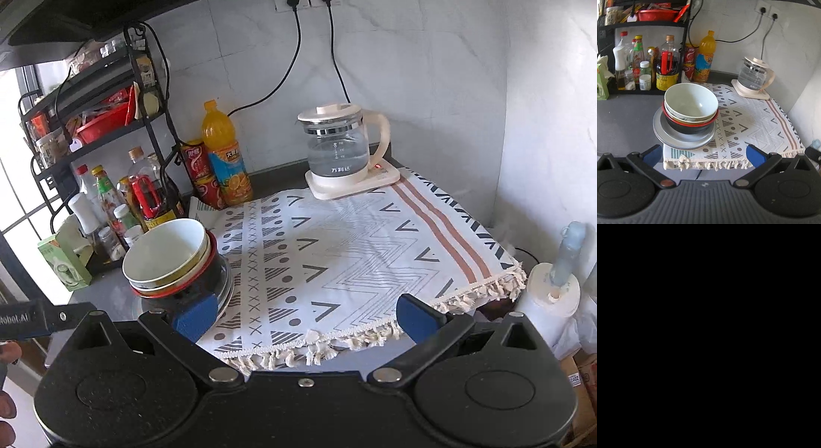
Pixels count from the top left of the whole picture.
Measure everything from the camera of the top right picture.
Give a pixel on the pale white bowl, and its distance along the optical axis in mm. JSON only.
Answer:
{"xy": [691, 101], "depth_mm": 417}

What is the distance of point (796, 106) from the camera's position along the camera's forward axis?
1.096 metres

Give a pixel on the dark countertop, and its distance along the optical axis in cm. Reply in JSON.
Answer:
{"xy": [619, 120], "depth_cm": 38.9}

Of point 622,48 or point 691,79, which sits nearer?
point 622,48

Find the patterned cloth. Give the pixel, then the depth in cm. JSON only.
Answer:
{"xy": [749, 120], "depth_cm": 54.2}

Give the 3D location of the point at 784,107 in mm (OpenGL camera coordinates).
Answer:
(757, 49, -1131)

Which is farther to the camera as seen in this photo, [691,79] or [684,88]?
[691,79]

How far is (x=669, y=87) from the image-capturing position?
51.8 centimetres

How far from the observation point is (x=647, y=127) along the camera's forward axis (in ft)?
1.324

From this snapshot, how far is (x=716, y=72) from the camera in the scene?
738mm

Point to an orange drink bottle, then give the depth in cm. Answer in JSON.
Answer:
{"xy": [704, 57], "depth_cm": 58.0}

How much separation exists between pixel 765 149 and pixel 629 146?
0.480 metres

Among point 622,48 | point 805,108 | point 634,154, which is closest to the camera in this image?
point 634,154

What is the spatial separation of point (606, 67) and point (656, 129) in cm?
47.5

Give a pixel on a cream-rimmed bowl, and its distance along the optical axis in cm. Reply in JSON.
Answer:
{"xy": [678, 116], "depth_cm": 30.6}

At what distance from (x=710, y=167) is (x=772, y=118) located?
1.368 ft

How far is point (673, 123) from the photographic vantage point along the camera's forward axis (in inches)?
13.04

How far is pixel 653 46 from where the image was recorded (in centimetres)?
55.0

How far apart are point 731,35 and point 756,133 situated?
20.39 inches

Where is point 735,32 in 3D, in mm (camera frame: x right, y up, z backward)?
(143, 432, -589)

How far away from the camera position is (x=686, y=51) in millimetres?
571

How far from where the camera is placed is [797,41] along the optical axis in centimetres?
64.5
